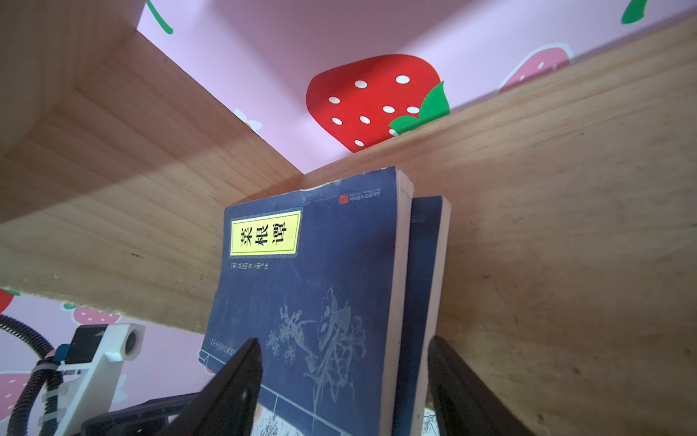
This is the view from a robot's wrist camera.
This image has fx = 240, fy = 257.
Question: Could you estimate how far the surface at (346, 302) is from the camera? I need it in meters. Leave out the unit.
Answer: 0.124

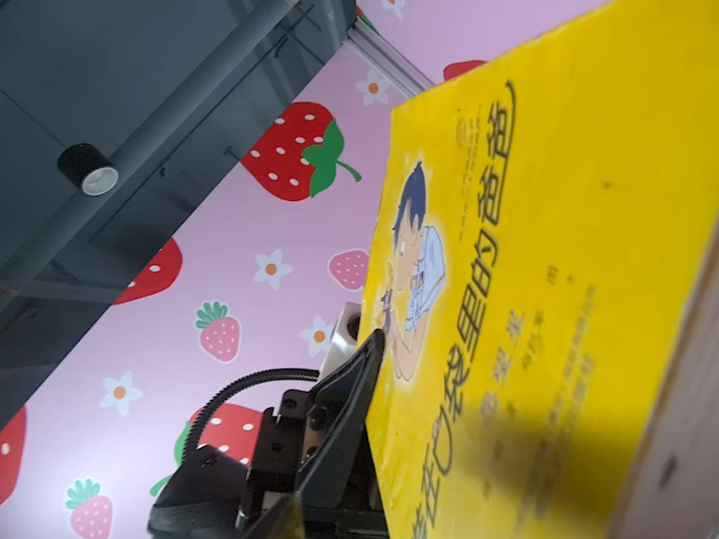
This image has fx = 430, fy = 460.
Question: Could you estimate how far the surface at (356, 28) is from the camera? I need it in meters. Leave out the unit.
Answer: 0.763

